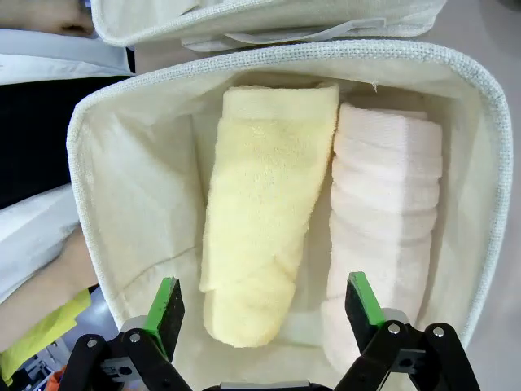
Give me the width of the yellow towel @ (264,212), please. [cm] The width across the yellow towel @ (264,212) works out to 7.4 cm.
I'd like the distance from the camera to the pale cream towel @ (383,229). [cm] In camera coordinates, the pale cream towel @ (383,229) has a depth of 17.8 cm.
